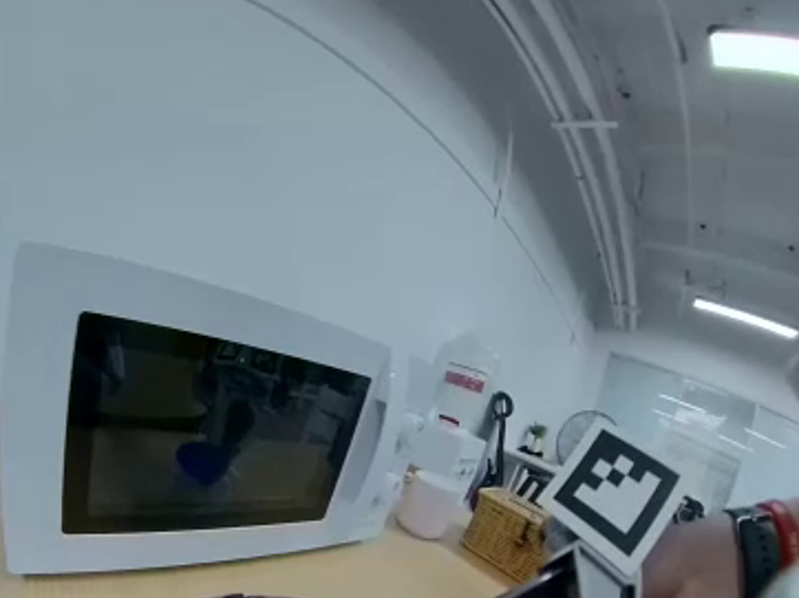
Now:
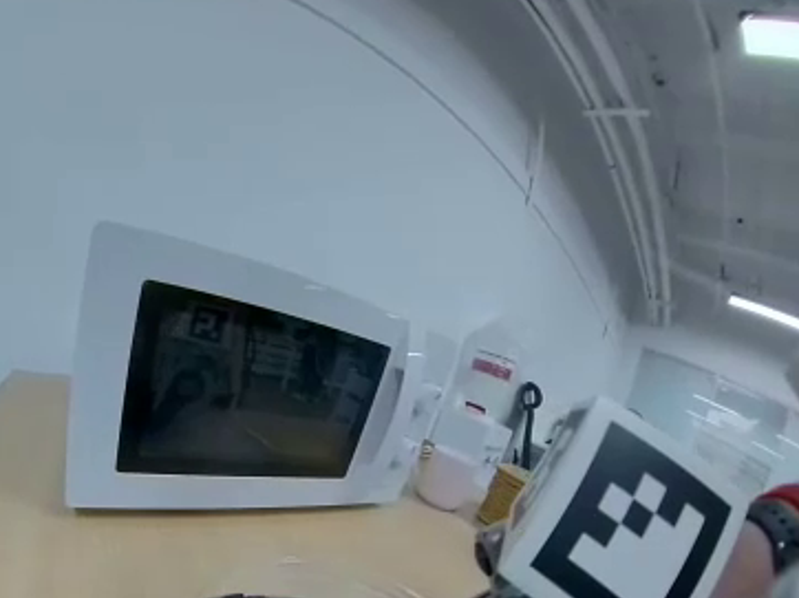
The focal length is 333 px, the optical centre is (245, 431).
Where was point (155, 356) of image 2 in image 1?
[99, 400]
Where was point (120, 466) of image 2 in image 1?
[66, 528]
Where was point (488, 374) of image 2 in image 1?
[461, 386]
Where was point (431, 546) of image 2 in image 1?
[419, 577]
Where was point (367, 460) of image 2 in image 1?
[348, 498]
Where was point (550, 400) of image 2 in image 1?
[521, 408]
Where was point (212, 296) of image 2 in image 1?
[163, 328]
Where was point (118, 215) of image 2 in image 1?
[79, 231]
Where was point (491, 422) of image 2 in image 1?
[464, 434]
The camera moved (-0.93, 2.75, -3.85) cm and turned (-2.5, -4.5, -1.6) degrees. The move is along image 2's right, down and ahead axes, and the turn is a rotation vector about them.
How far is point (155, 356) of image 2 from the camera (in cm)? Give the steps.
Same point in image 1: (99, 400)
Lens distortion: small
Without the rotation = (99, 400) rotated by (2.5, 4.5, 1.6) degrees = (130, 383)
Shift in y = 383 − 356 = 27 px
Pixels from centre = 383 − 431 = -48 px
Depth = (focal length × move down − pixels from centre × move ahead) ÷ shift = (333 × 2.75 − (-48) × (-3.85)) ÷ 27 = (915.75 − 184.8) ÷ 27 = 730.95 ÷ 27 = 27.1 cm
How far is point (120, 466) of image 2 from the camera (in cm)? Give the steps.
Same point in image 1: (66, 528)
Lens distortion: too large to triangulate
Depth ≈ 28.7 cm
